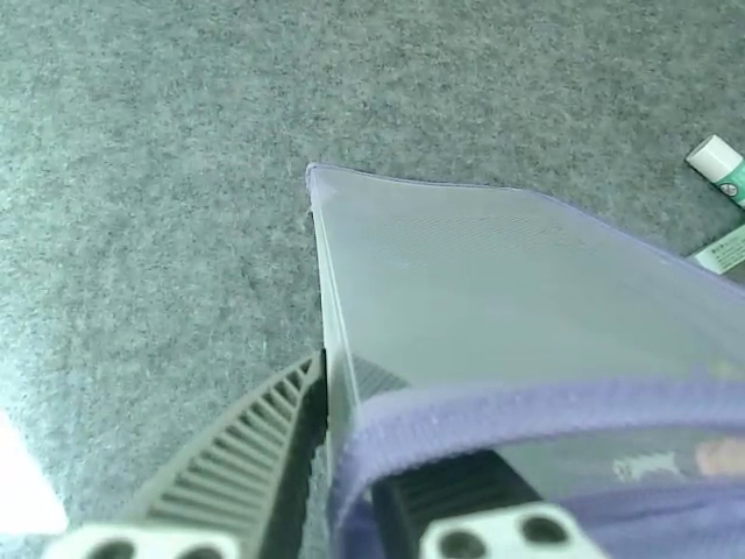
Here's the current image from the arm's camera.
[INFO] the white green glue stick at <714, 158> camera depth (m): 0.307
